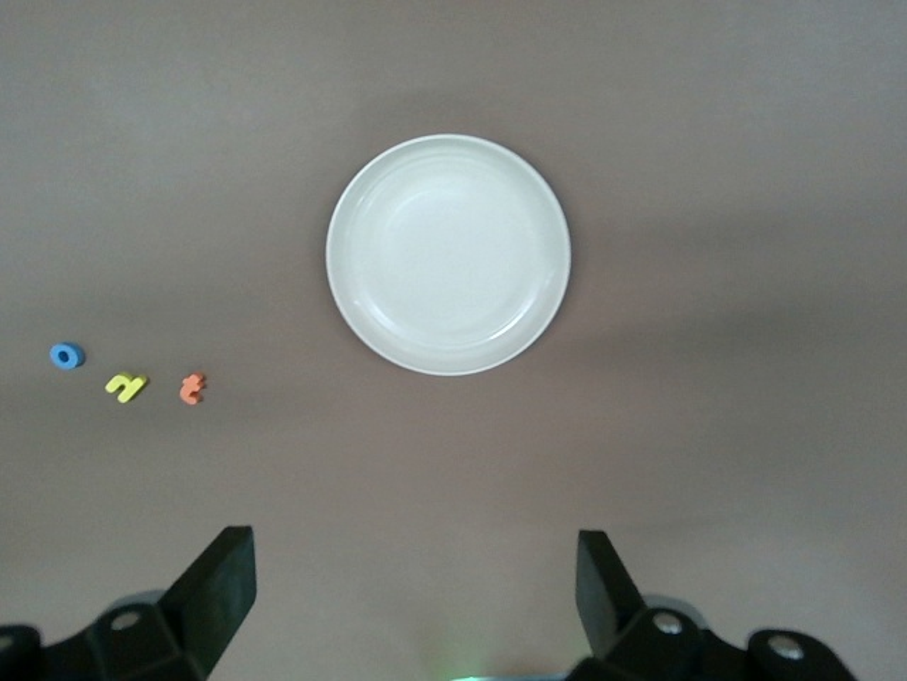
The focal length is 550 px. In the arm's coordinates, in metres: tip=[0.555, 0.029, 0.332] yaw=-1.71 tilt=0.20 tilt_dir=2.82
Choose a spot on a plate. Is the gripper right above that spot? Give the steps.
Plate: at (448, 240)
Where the gripper would land: (454, 294)
Error right in the image: about -0.004 m
Error up in the image: about 0.047 m
Image right, in the arm's axes = (cos(yaw), sin(yaw)) = (cos(-1.71), sin(-1.71)) = (-0.139, -0.990)
Image up, in the arm's axes = (-sin(yaw), cos(yaw)) = (0.990, -0.139)
Move = error right * image right + error up * image up = -0.004 * (-0.139, -0.990) + 0.047 * (0.990, -0.139) = (0.047, -0.003) m
New position = tip + move = (0.555, 0.029) + (0.047, -0.003) = (0.602, 0.026) m
Length of the move = sqrt(0.047^2 + (-0.003)^2) = 0.047 m
Lined up (within 0.02 m)? 0.047 >= 0.02, so no
